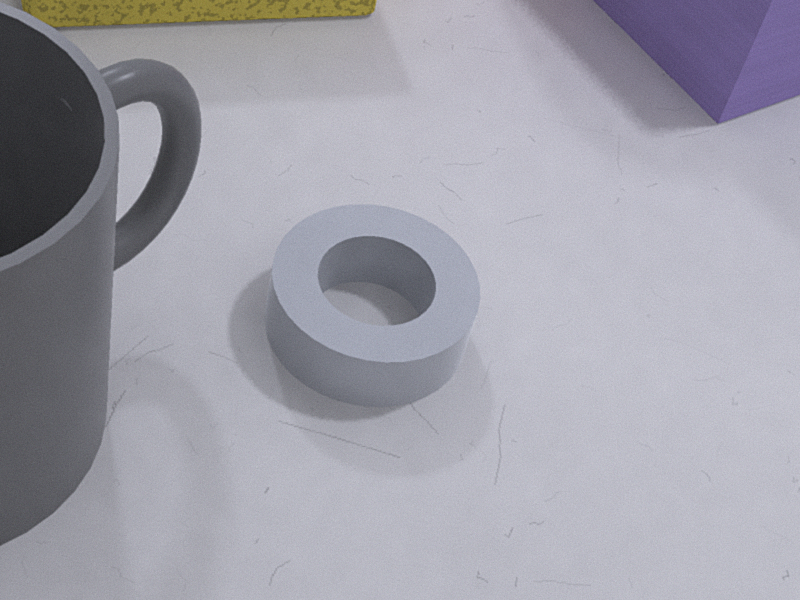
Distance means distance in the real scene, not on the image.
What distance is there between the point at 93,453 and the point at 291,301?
0.210 ft

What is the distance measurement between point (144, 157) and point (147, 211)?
0.063 metres

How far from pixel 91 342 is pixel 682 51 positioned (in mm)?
253

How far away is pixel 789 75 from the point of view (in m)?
0.504

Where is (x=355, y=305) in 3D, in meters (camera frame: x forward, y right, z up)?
(0.421, -0.012, -0.002)

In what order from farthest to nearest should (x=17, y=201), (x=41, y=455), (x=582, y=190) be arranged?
(x=582, y=190) → (x=17, y=201) → (x=41, y=455)

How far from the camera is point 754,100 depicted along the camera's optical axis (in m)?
0.503

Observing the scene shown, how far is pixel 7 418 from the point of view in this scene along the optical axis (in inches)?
12.55

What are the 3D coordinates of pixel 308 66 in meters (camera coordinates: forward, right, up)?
(0.484, -0.029, 0.075)

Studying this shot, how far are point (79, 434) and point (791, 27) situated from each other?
265mm

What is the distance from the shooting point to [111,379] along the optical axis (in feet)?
1.278

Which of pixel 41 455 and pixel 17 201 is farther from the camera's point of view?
pixel 17 201

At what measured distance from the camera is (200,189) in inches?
17.32

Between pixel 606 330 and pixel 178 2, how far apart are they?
0.172 m

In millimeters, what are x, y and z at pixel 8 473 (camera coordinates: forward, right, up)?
(334, -86, -38)

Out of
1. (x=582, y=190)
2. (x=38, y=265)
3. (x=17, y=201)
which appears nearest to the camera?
(x=38, y=265)

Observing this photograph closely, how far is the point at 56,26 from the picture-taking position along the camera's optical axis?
47.3 centimetres

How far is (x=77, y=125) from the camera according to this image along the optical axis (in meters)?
0.338

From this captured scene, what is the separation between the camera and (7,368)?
1.006 ft

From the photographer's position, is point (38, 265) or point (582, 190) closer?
point (38, 265)

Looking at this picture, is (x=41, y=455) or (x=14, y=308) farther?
(x=41, y=455)

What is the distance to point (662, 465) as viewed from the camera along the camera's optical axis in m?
0.402

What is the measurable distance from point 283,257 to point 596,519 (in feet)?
0.350
